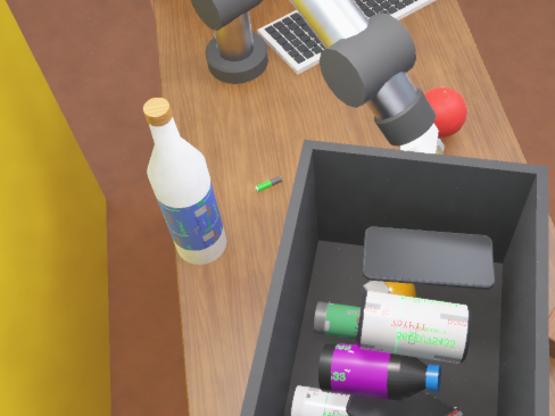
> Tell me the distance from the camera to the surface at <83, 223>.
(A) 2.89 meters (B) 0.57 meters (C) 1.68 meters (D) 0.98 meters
C
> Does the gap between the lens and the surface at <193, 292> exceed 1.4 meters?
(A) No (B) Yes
A
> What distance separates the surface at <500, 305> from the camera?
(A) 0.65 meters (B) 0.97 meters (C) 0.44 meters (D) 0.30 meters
B
